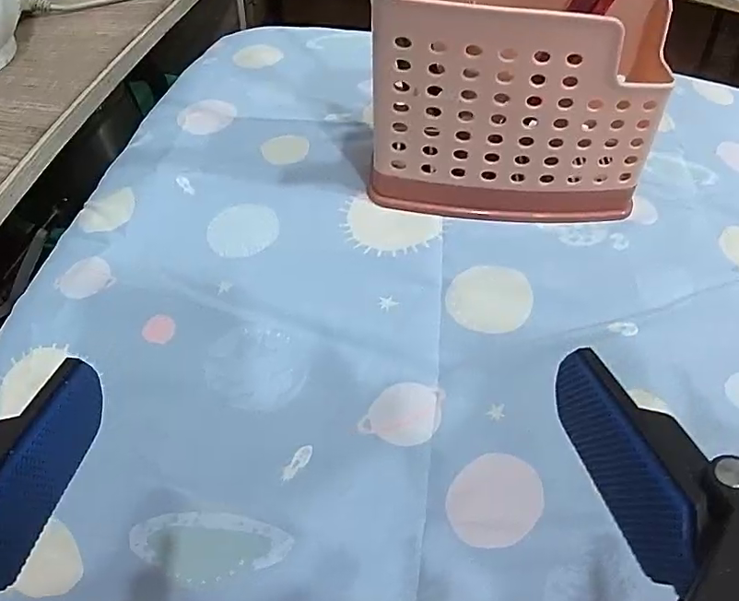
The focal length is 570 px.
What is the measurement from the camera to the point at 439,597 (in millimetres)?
229

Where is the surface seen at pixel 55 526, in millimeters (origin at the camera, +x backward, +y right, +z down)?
(-236, -150, 121)

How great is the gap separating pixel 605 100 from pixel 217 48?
38.4 centimetres

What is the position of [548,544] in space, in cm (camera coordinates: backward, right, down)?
(-24.2, 8.5, 11.8)

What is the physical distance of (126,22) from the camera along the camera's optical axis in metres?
0.408

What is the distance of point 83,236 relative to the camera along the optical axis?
0.347 m

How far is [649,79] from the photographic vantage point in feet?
1.030

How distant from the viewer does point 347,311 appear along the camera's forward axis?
0.320m

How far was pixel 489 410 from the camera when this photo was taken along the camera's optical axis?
28.4cm

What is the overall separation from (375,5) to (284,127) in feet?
0.560

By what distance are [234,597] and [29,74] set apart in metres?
0.395

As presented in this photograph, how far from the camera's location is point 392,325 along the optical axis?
315 millimetres

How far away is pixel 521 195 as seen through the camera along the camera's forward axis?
1.152 ft

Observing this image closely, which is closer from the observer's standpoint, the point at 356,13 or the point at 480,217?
the point at 480,217

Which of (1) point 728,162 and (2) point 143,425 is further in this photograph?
(1) point 728,162

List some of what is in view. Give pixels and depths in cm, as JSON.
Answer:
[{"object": "pink perforated holder", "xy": [516, 110], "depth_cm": 30.0}, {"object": "desk", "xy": [286, 425], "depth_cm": 27.9}]

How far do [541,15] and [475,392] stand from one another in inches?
7.69

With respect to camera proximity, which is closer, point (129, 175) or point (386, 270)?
point (386, 270)
